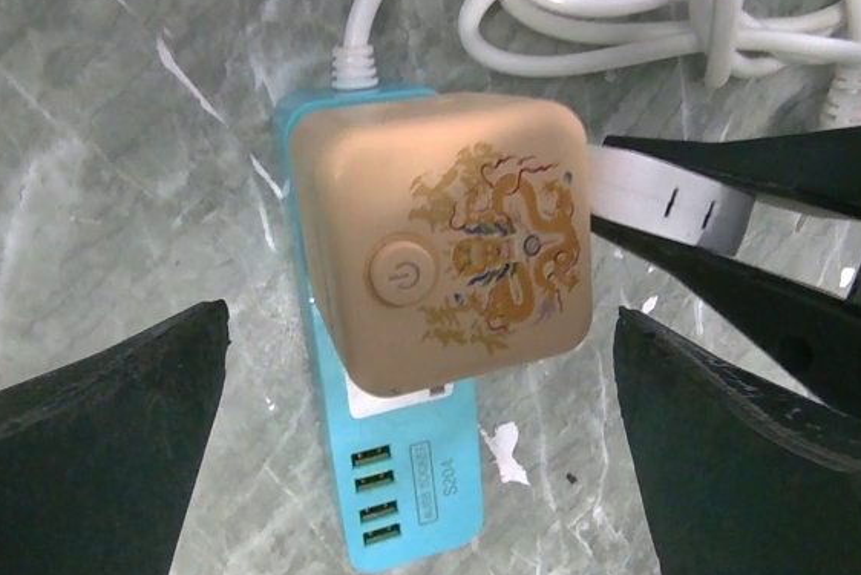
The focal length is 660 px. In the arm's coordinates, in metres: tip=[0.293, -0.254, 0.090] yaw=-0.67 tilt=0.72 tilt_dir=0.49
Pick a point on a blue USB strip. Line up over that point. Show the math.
Blue USB strip: pixel (405, 451)
Going straight down, the gripper lands at: (418, 317)
Error right in the picture ≈ 0.012 m
Error up in the picture ≈ -0.065 m
Picture right, in the arm's axes = (cos(yaw), sin(yaw)) = (cos(-0.67), sin(-0.67)) = (0.784, -0.621)
Picture up, in the arm's axes = (-sin(yaw), cos(yaw)) = (0.621, 0.784)
Move = error right × picture right + error up × picture up = 0.012 × (0.784, -0.621) + (-0.065) × (0.621, 0.784) = (-0.031, -0.058) m
Target = tip + move = (0.293, -0.254) + (-0.031, -0.058) = (0.262, -0.312) m
Distance to move = √((-0.031)² + (-0.058)²) = 0.066 m
Lined up already (within 0.02 m)? 0.066 ≥ 0.02, so no
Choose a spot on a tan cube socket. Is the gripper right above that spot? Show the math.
Tan cube socket: pixel (440, 181)
Going straight down, the gripper lands at: (418, 317)
Error right in the picture ≈ 0.000 m
Error up in the picture ≈ 0.033 m
Picture right, in the arm's axes = (cos(yaw), sin(yaw)) = (cos(-0.67), sin(-0.67)) = (0.784, -0.621)
Picture up, in the arm's axes = (-sin(yaw), cos(yaw)) = (0.621, 0.784)
Move = error right × picture right + error up × picture up = 0.000 × (0.784, -0.621) + 0.033 × (0.621, 0.784) = (0.020, 0.026) m
Target = tip + move = (0.293, -0.254) + (0.020, 0.026) = (0.313, -0.228) m
Distance to move = √(0.020² + 0.026²) = 0.033 m
Lined up (within 0.02 m)? 0.033 ≥ 0.02, so no
